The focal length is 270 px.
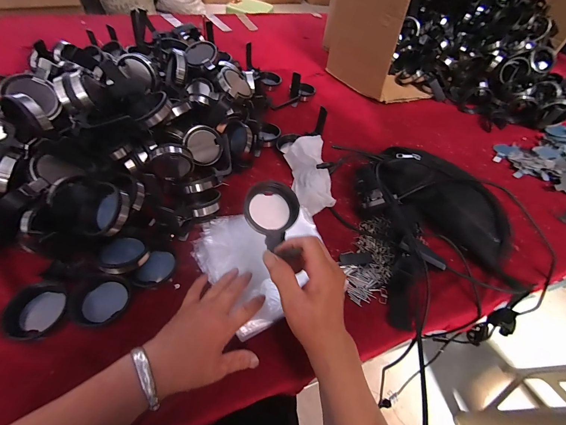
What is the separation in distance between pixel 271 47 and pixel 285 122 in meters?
0.395

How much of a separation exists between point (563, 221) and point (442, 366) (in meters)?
0.813

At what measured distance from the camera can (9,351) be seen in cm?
33.7

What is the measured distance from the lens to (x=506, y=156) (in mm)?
644

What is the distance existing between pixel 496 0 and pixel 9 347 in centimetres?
136.6

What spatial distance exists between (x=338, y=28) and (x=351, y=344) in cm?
78.2

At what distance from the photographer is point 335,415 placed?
0.263 metres

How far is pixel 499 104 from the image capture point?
0.749 metres

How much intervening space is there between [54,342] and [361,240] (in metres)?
0.457

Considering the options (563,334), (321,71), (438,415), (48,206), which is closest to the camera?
(48,206)

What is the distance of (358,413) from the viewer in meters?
0.266

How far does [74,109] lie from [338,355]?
49.6 centimetres

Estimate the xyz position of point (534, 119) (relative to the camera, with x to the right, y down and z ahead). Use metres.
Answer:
(0.657, -0.244, 0.716)

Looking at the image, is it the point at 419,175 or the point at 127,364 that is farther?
the point at 419,175

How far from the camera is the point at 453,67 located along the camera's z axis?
75.7 centimetres

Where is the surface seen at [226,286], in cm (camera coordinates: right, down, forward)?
(-7.4, 9.7, 35.8)

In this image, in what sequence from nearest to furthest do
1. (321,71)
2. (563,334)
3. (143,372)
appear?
1. (143,372)
2. (321,71)
3. (563,334)

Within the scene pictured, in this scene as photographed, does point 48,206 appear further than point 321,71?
No

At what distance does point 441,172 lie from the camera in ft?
1.574

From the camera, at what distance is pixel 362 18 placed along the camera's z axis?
661mm

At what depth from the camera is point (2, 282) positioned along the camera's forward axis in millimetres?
374

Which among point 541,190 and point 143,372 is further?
point 541,190

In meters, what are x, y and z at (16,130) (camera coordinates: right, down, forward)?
(-0.362, -0.111, 0.371)
